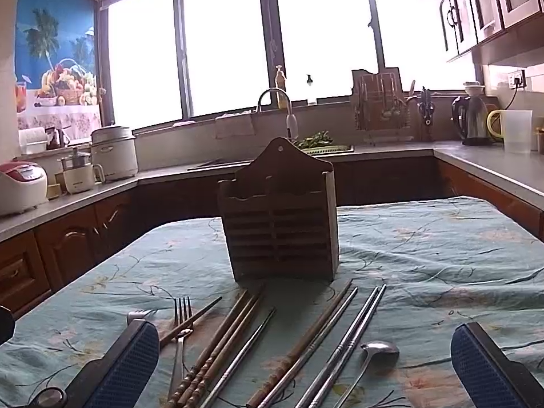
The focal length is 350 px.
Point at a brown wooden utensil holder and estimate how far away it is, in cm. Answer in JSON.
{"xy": [278, 208], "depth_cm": 40.8}
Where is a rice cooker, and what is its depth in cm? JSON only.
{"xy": [11, 188], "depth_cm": 94.8}
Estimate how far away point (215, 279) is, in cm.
45.2
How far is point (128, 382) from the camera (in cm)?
8.3
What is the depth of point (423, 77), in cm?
182.3
